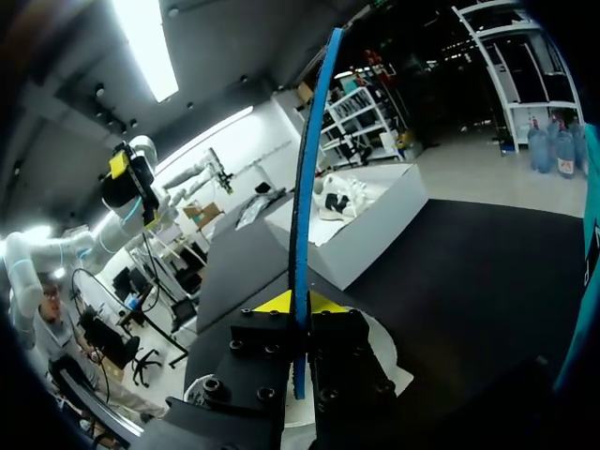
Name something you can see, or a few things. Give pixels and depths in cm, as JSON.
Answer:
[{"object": "insole", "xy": [305, 187], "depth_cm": 8.4}, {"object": "shoe", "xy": [345, 199], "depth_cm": 49.7}, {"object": "white shoebox", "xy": [366, 220], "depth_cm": 31.9}]

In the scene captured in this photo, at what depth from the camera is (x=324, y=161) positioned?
16.683 feet

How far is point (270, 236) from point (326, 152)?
4.683 meters

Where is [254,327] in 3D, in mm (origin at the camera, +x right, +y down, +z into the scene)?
(-19, 43, 70)

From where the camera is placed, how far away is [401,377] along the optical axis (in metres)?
0.137

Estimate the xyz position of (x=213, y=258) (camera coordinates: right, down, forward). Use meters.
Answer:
(-0.492, 0.205, 1.012)

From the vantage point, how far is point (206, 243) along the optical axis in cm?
425.6

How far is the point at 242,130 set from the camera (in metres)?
4.356

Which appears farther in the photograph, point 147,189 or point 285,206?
point 285,206

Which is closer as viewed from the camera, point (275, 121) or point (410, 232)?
point (410, 232)

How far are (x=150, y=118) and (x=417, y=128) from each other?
522.0 centimetres

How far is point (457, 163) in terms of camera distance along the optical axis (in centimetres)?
186.7

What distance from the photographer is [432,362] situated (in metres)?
0.137

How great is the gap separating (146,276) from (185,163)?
3208 millimetres

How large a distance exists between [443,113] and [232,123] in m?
4.908

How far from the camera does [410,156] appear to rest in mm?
2817

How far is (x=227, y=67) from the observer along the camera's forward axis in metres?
3.049

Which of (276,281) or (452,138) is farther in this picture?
(452,138)
